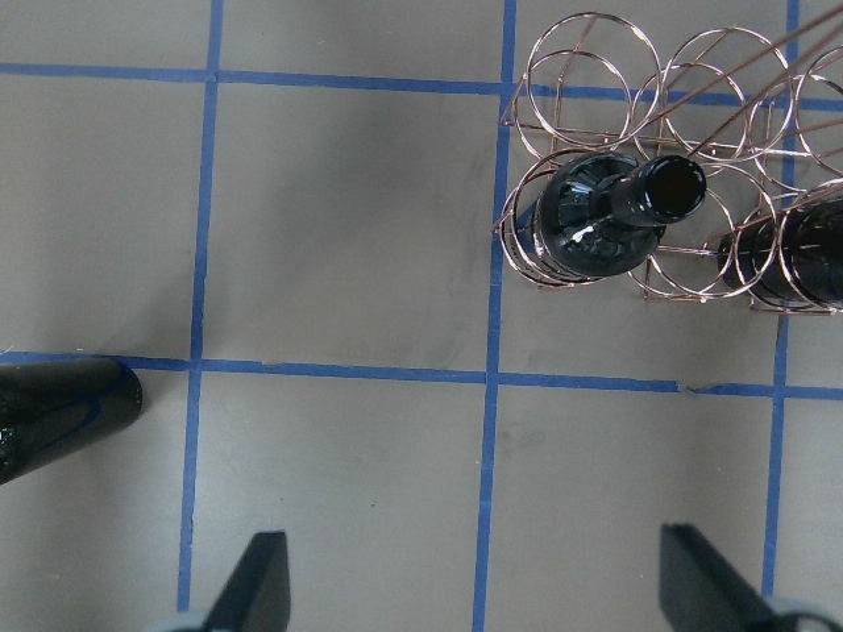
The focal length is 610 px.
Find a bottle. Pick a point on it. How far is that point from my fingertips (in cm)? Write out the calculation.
Where the fingertips would meet: pixel (470, 540), depth ≈ 16.0 cm
Bottle: pixel (603, 211), depth ≈ 30.5 cm
Ahead = object depth - fingertip depth = 30.5 - 16.0 = 14.5 cm
Right of the fingertips ≈ 7.7 cm
Down from the fingertips ≈ -11.1 cm
Straight-line distance = √(ahead² + right² + down²) = √(14.5² + 7.7² + (-11.1)²) = 19.8 cm
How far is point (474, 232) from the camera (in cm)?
50.1
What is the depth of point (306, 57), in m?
0.501
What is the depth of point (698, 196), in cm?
24.8
